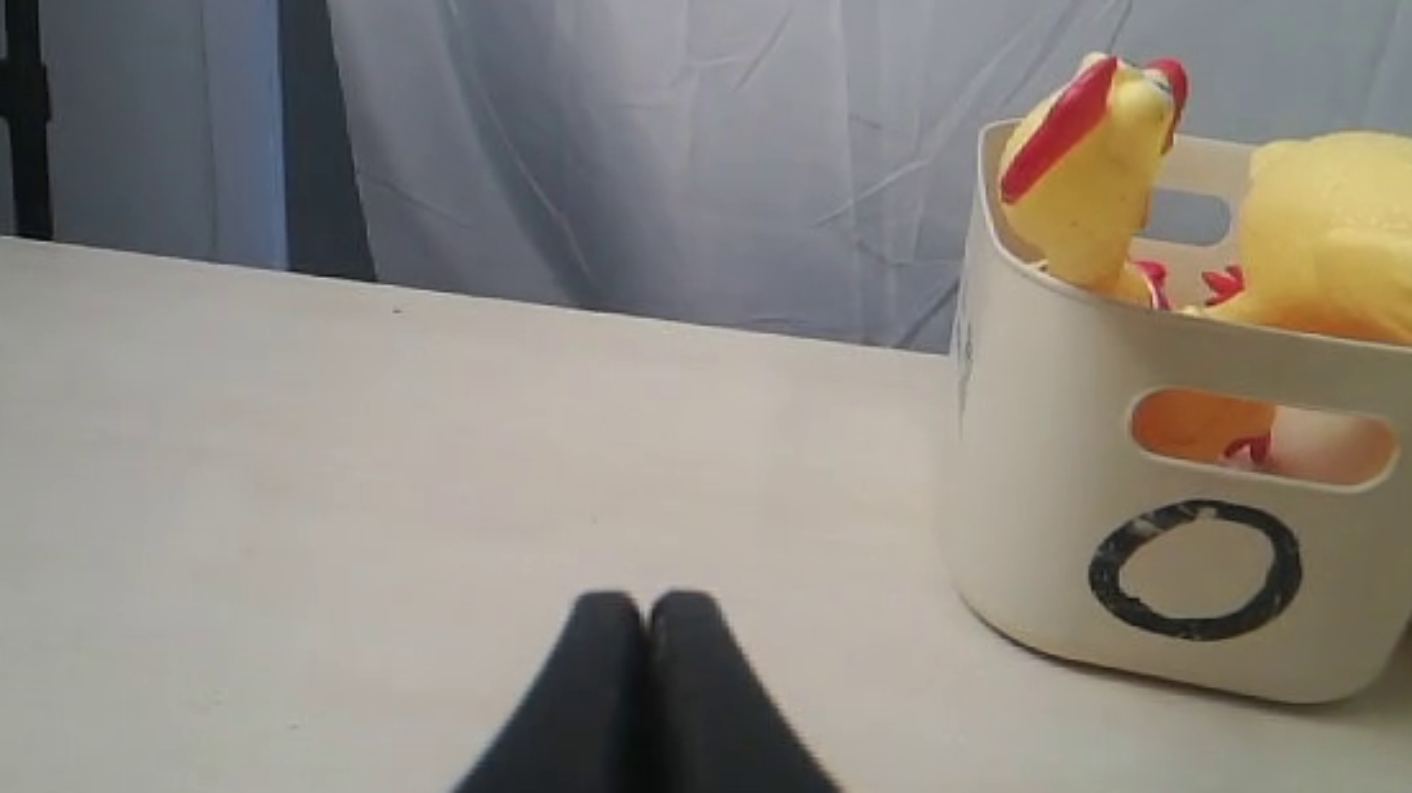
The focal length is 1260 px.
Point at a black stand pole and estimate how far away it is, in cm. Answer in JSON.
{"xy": [14, 78], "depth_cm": 79.6}
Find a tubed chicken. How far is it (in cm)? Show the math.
Pixel: (1082, 157)
Opposite edges: (1001, 165), (1152, 182)
Apparent span = sqrt((1152 - 1001)^2 + (182 - 165)^2) = 152 px
Actual span: about 4.0 cm
Distance = focal length * actual span / apparent span = 1260 * 4.0 / 152 = 33.2 cm
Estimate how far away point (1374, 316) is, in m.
0.408
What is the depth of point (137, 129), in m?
1.038
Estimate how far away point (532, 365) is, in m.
0.643
